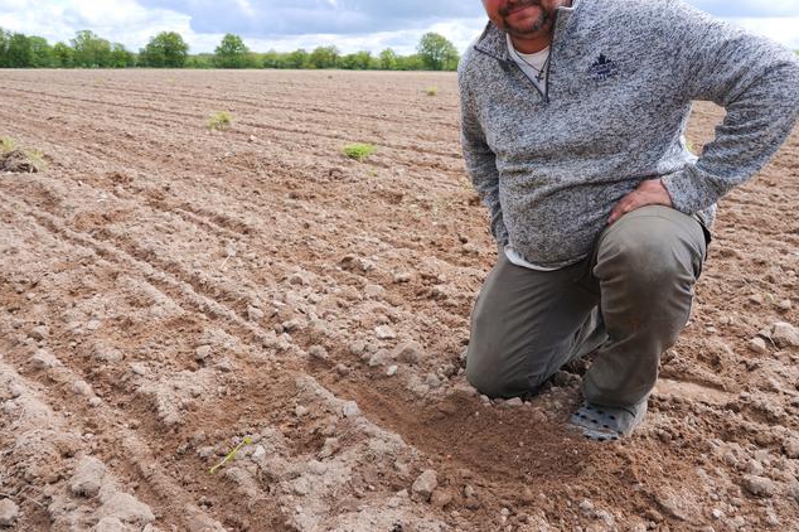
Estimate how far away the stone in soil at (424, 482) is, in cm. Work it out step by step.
Edge pixels: (433, 469), (418, 496)
Actual size ≈ 10.2 cm
Size in pixels = sqrt((433 - 418)^2 + (496 - 469)^2) = 31 px
Focal length ≈ 630 px
Distance = focal length * actual size / size in pixels = 630 * 10.2 / 31 = 207.3 cm
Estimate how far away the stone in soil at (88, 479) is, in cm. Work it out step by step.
Edge pixels: (94, 456), (81, 496)
Actual size ≈ 14.3 cm
Size in pixels = sqrt((94 - 81)^2 + (496 - 456)^2) = 42 px
Distance = focal length * actual size / size in pixels = 630 * 14.3 / 42 = 214.5 cm
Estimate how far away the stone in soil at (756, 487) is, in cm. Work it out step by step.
Edge pixels: (741, 483), (775, 490)
Actual size ≈ 11.3 cm
Size in pixels = sqrt((775 - 741)^2 + (490 - 483)^2) = 35 px
Distance = focal length * actual size / size in pixels = 630 * 11.3 / 35 = 203.4 cm
